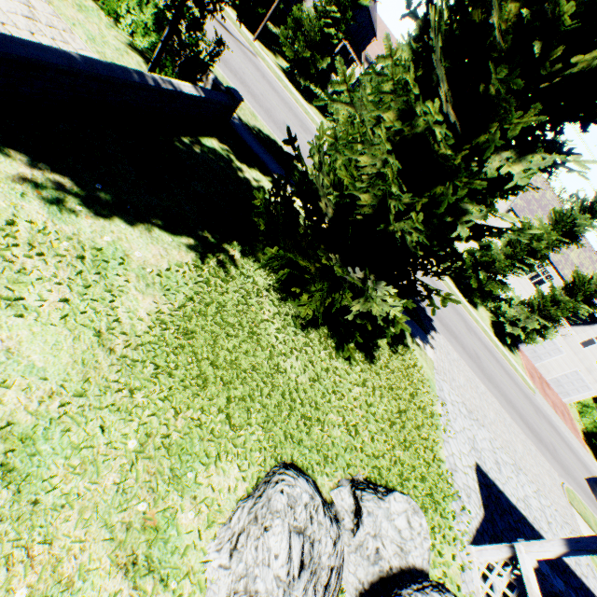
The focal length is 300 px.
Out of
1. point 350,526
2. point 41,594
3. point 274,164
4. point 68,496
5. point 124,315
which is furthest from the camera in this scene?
point 274,164

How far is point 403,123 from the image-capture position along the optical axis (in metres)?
4.54

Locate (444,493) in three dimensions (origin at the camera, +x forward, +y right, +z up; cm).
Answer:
(675, 330, -442)

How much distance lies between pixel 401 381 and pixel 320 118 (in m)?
22.5

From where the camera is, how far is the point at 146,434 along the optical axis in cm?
323

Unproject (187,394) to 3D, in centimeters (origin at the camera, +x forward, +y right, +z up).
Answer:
(379, -141, -121)

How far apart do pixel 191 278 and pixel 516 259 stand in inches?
1055

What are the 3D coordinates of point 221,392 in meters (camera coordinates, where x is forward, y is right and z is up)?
(4.14, -1.07, -1.30)

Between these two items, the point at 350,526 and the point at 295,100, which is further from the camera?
the point at 295,100

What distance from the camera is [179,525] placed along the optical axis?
2971 mm

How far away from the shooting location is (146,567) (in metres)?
2.68

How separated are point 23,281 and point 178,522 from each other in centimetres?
302

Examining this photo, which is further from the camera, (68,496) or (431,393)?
(431,393)

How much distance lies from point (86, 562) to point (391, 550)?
3.73 metres

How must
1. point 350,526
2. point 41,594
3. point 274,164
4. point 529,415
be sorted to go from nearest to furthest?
point 41,594 → point 350,526 → point 274,164 → point 529,415

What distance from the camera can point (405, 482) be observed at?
19.5 ft

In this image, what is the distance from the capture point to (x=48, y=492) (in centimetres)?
248

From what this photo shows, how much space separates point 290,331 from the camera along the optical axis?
19.4 feet

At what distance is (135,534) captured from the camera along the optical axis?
2.75m

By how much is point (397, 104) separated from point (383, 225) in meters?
1.67

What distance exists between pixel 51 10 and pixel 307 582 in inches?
426

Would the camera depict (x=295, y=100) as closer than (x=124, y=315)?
No

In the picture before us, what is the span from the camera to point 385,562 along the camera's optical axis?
13.2ft
